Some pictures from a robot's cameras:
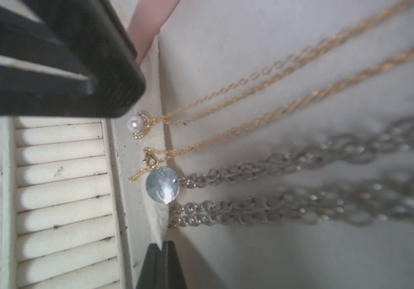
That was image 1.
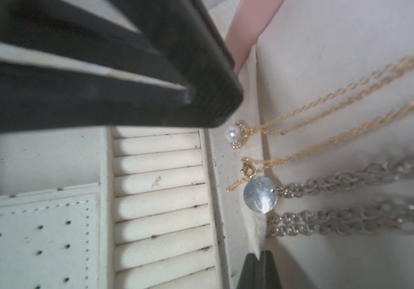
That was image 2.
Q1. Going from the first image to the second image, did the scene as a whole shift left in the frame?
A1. No.

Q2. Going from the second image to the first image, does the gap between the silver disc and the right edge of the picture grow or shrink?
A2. Grow.

